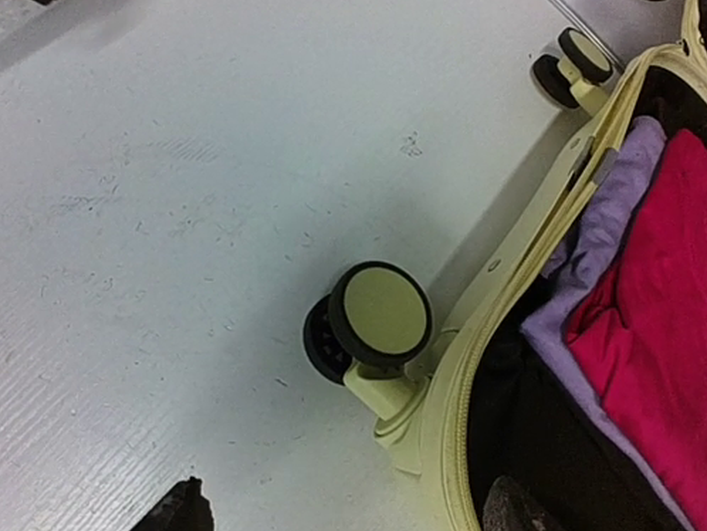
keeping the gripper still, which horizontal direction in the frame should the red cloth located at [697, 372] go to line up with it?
left
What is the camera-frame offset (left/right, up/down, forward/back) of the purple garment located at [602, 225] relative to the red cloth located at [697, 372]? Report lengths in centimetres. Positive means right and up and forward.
-6.5, 9.5, 2.6
